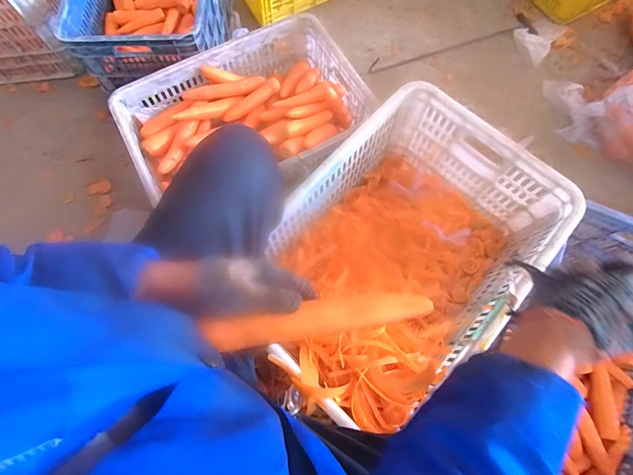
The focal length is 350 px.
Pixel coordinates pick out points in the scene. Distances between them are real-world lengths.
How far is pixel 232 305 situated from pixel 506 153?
64.3 cm

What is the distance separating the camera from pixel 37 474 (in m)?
0.191

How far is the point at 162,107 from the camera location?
855mm

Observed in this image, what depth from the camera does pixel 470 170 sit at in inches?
32.45

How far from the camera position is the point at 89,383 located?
0.680ft

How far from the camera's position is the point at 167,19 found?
101.3 centimetres

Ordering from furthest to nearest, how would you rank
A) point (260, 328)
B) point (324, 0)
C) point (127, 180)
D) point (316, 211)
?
point (324, 0), point (127, 180), point (316, 211), point (260, 328)

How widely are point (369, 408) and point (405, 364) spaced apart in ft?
0.318

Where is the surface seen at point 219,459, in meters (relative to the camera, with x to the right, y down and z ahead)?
(-0.064, 0.146, 0.231)

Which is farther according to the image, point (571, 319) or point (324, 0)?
point (324, 0)

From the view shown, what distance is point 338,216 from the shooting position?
87.2 cm

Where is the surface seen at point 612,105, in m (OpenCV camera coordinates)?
(0.832, -0.371, 1.007)

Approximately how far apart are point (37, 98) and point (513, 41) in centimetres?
157.7

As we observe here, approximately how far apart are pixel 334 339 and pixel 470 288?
1.211 feet

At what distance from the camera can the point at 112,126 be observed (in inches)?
42.08

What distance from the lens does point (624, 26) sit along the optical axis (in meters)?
1.223

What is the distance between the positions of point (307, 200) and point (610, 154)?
3.054ft

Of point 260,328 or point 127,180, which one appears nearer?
point 260,328

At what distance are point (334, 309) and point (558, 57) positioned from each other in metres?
1.343

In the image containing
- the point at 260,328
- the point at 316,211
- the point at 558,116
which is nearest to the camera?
the point at 260,328

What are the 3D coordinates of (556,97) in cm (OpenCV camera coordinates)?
(75.8, -44.2, 113.0)

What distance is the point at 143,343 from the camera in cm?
25.5

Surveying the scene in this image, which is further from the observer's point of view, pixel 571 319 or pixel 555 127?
pixel 555 127
